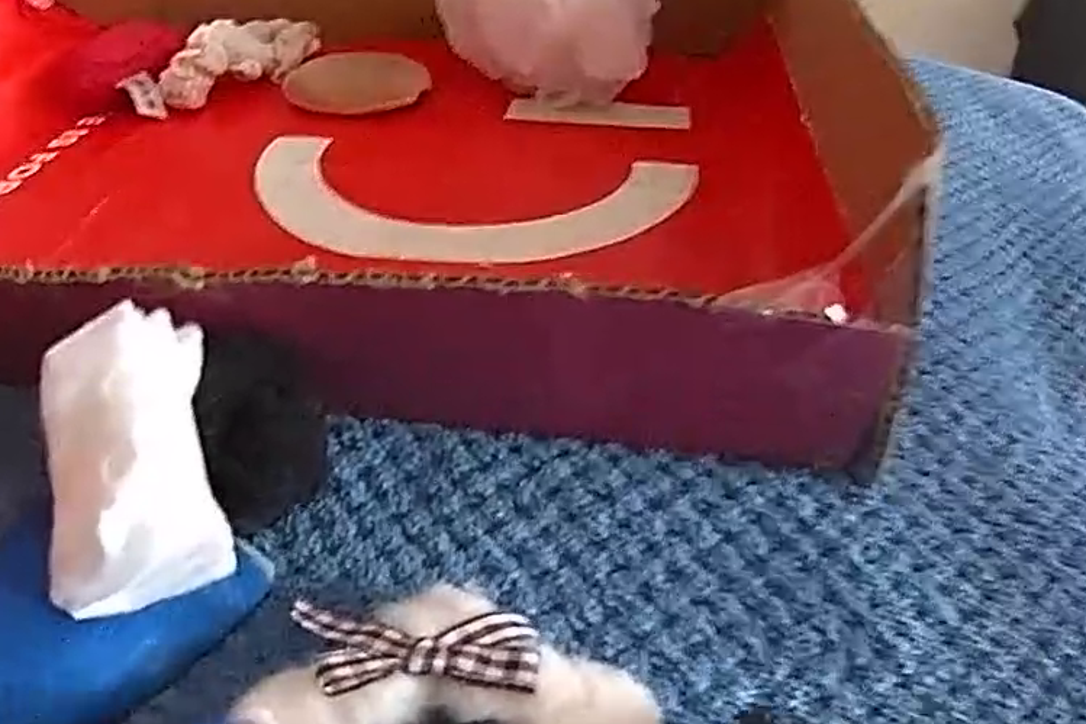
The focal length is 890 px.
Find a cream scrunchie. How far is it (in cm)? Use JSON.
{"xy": [237, 51], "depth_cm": 30.6}
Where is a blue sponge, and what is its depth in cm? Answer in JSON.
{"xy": [36, 672], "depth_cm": 12.7}
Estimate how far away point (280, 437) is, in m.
0.151
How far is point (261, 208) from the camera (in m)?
0.244
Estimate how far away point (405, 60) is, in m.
0.316
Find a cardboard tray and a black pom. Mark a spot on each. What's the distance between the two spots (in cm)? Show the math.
Cardboard tray: at (326, 341), depth: about 15.4 cm
Black pom: at (258, 427), depth: about 14.9 cm
Difference across the image: about 1.9 cm
Depth difference = 15.4 - 14.9 = 0.5 cm
Straight-line distance = sqrt(difference across the image^2 + depth difference^2) = sqrt(1.9^2 + 0.5^2) = 2.0 cm
